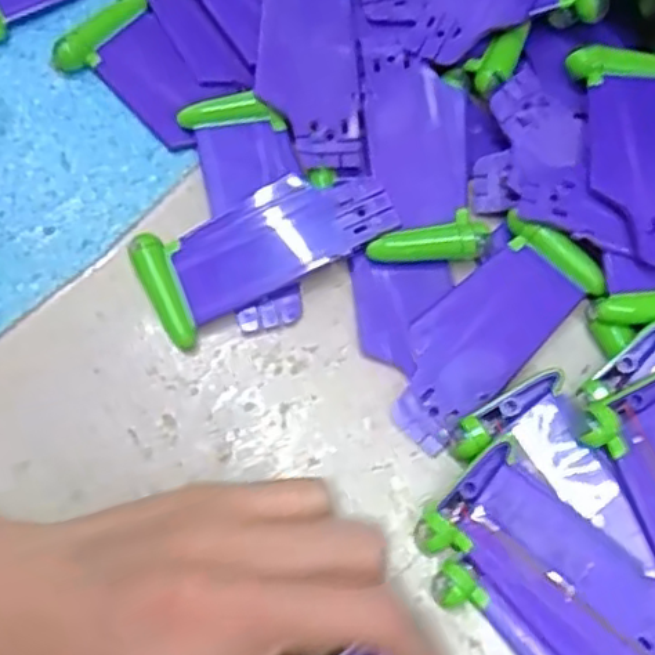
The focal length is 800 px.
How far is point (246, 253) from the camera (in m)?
0.285
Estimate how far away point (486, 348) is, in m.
0.278
